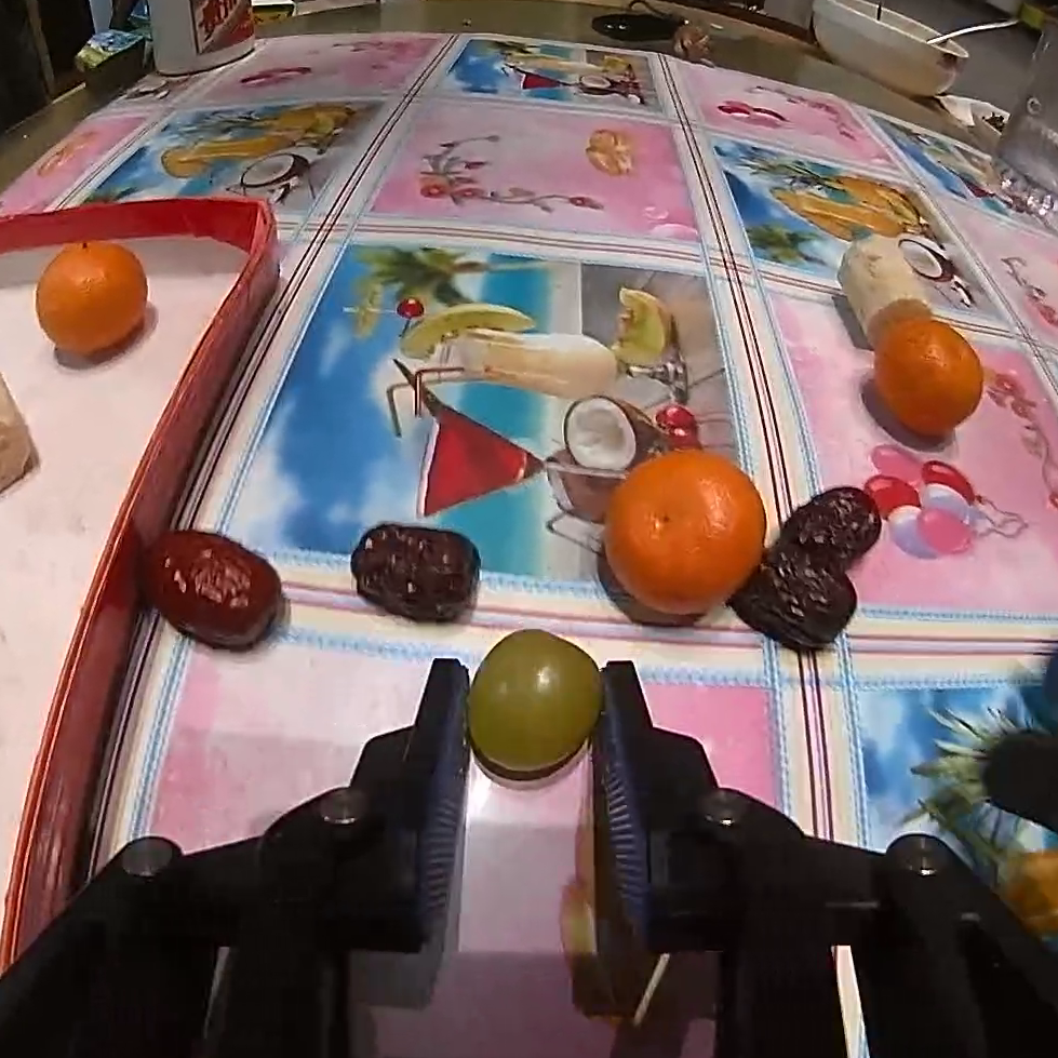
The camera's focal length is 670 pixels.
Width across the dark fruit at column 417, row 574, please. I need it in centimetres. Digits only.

2.6

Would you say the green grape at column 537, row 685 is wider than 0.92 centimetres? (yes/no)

yes

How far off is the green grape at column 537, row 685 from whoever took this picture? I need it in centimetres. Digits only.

10.9

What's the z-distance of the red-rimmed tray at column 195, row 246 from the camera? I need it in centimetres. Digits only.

18.7

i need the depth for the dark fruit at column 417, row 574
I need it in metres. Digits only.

0.130

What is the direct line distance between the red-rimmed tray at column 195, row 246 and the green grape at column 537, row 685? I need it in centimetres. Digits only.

17.8

